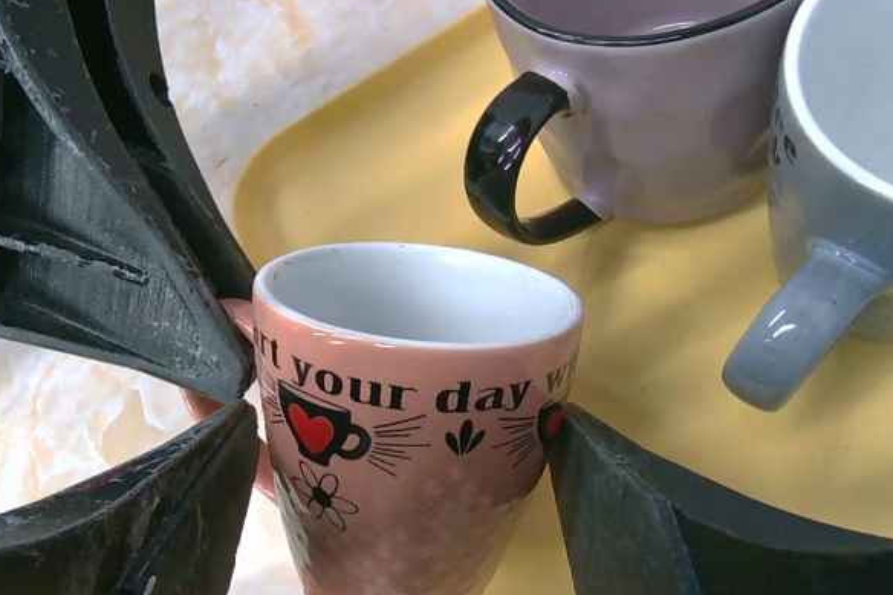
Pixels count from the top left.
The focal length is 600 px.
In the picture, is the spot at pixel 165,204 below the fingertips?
no
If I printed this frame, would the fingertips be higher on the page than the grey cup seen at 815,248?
no
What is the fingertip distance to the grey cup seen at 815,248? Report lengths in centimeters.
9.5 centimetres
